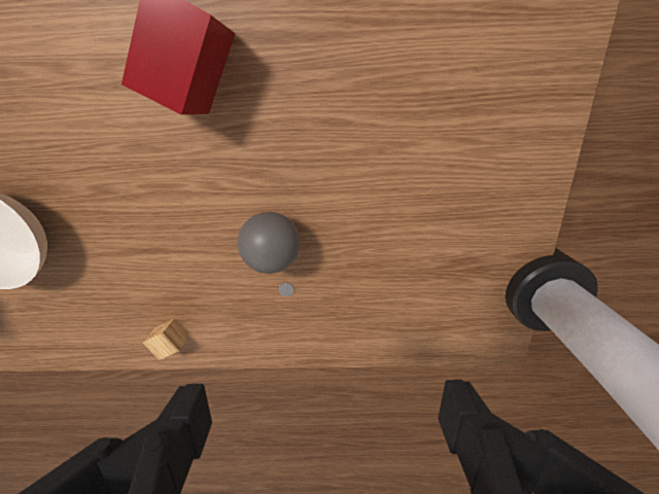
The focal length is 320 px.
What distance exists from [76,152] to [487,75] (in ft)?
1.311

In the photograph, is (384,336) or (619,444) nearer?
(384,336)

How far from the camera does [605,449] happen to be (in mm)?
1479

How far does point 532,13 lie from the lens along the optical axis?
26.8 centimetres

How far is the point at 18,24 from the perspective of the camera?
0.278 meters

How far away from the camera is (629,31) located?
0.847 metres

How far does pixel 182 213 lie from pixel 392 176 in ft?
0.737

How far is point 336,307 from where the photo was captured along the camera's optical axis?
15.19 inches

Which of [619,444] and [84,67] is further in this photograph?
[619,444]

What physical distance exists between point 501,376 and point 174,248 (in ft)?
4.623

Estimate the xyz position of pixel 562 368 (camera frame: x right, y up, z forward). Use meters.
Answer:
(0.945, -0.494, 1.298)

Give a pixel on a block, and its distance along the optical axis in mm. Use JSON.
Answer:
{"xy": [177, 56], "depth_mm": 234}

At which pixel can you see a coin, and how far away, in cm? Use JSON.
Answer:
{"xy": [285, 289], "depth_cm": 37.5}

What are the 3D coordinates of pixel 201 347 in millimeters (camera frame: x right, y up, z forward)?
(-166, -130, 414)

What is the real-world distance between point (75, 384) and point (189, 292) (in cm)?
147.6

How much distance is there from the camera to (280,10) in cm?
27.1

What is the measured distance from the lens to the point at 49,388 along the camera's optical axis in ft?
4.602

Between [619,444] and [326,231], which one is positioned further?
[619,444]

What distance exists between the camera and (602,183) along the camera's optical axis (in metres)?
1.004

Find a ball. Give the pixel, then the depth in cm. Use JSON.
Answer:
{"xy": [269, 242], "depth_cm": 29.0}
